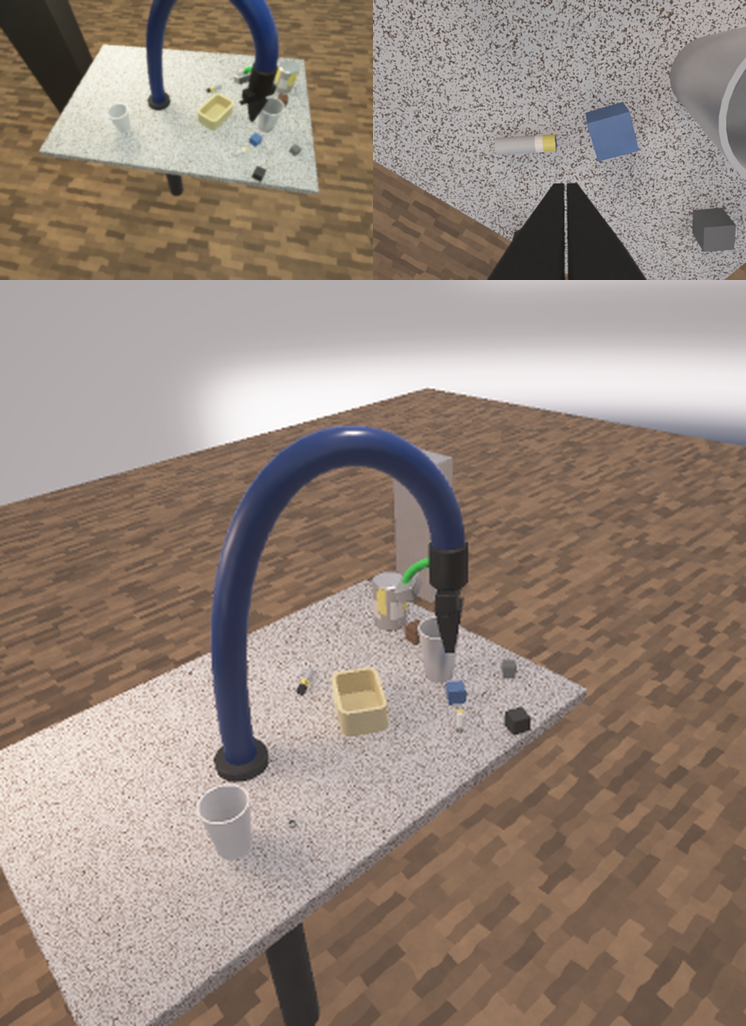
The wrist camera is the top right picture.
Input: For the log: distance between the block at [612, 131] and the surface at [565, 232]?
Output: Going straight from the block at [612, 131] to the surface at [565, 232] covers 12.3 centimetres.
Input: For the log: distance between the battery at [525, 144] and the surface at [741, 24]?
Output: Going straight from the battery at [525, 144] to the surface at [741, 24] covers 18.2 centimetres.
Input: For the log: distance between the surface at [524, 159] and the surface at [571, 43]?
Output: Going straight from the surface at [524, 159] to the surface at [571, 43] covers 10.4 centimetres.
Input: For the log: distance between the surface at [685, 275] and the surface at [719, 36]?
Output: Going straight from the surface at [685, 275] to the surface at [719, 36] covers 23.4 centimetres.
Input: Please identify which of the surface at [719, 36] and the surface at [524, 159] is nearest the camera.
Output: Of the two, the surface at [719, 36] and the surface at [524, 159], the one nearest the camera is the surface at [719, 36].
Input: How far away does the battery at [525, 144] sit from the point where this was shot?
Output: In camera coordinates, the battery at [525, 144] has a depth of 23.6 centimetres.
Input: hey which is further back, the surface at [741, 24] or the surface at [685, 275]
Output: Between the surface at [741, 24] and the surface at [685, 275], the more distant from the lens is the surface at [685, 275].
Input: Is the camera closer to the surface at [571, 43] than to the surface at [565, 232]?
Output: yes
